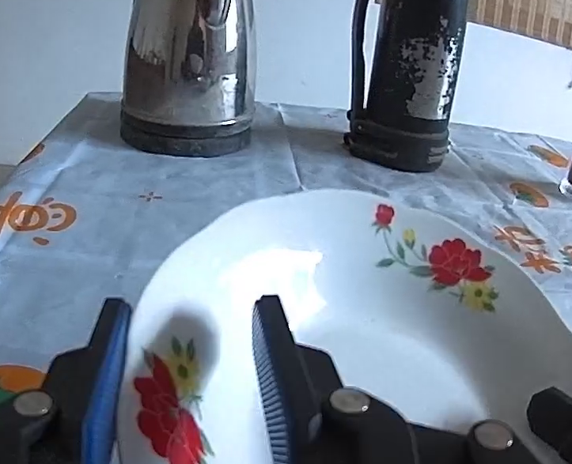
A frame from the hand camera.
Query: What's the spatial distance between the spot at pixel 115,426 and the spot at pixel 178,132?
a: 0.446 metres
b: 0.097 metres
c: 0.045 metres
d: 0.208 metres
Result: a
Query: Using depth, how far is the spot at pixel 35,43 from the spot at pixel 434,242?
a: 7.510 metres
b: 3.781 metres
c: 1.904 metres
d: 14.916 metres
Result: c
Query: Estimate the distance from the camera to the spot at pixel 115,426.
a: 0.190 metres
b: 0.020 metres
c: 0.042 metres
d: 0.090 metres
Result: d
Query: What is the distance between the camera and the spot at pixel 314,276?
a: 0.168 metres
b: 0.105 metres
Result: a
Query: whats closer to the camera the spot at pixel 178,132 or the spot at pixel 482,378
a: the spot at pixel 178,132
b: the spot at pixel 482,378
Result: b
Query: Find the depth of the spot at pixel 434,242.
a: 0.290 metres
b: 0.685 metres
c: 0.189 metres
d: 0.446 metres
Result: c
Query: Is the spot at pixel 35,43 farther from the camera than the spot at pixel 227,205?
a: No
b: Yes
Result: b
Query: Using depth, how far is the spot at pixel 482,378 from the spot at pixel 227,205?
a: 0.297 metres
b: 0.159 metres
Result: a
